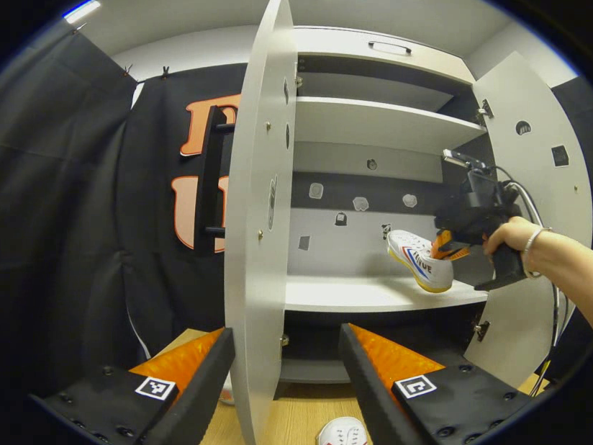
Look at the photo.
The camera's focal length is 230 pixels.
Operator: Looking at this photo, what's the depth of the spot at column 142, row 81?
Robot: 795 mm
Operator: How far do you reckon the spot at column 142, row 81 is from the open shoe cabinet at column 380, row 124?
Robot: 1220 mm
Operator: Determine whether the spot at column 211, row 344 is positioned farther from the camera than the spot at column 297, row 294. (yes/no)
Robot: no
Operator: Not the pixel distance, the real one: how far is the spot at column 247, row 328 from the spot at column 346, row 150?
Robot: 580 mm
Operator: Tell me the distance from the viewpoint to the open shoe cabinet at column 380, row 124.
Robot: 487 mm
Operator: What's the distance to the spot at column 119, row 129 from the camera position?
Robot: 729 mm
Operator: The spot at column 247, row 328: less than 200 mm from camera? (yes/no)
Robot: yes
Operator: Which of these is closer to the viewer: the spot at column 346, row 150 or the spot at column 409, row 369?
Robot: the spot at column 409, row 369
